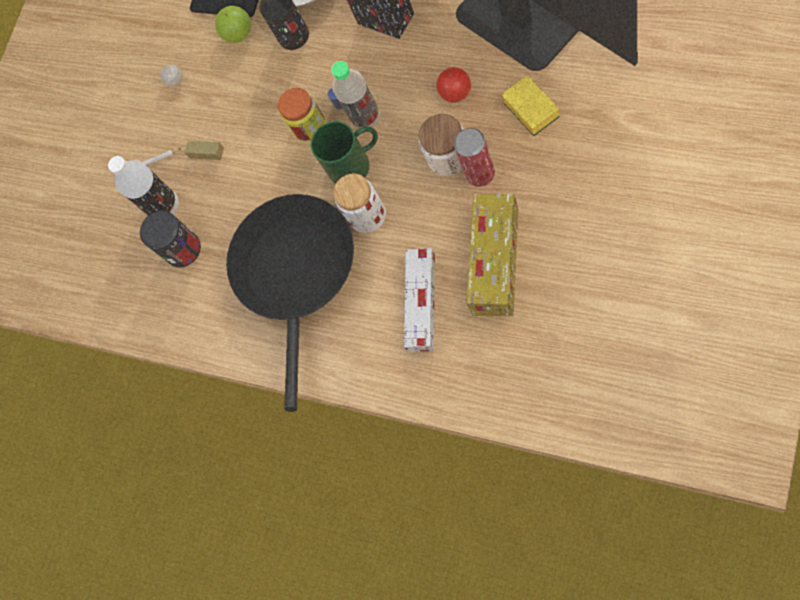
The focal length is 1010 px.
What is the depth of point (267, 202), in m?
1.842
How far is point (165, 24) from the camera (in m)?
2.076
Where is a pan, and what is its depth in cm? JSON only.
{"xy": [290, 266], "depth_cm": 183.8}
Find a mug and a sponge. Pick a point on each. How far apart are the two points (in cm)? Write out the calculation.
Mug: pixel (338, 145), depth ≈ 187.1 cm
Sponge: pixel (530, 105), depth ≈ 179.6 cm
Gap in the image plane ≈ 35.2 cm
Depth gap = 187.1 - 179.6 = 7.5 cm
Straight-line distance = sqrt(gap in the image plane^2 + depth gap^2) = sqrt(35.2^2 + 7.5^2) = 36.0 cm
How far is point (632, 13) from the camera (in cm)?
158.2
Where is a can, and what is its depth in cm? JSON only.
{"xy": [474, 157], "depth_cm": 169.2}
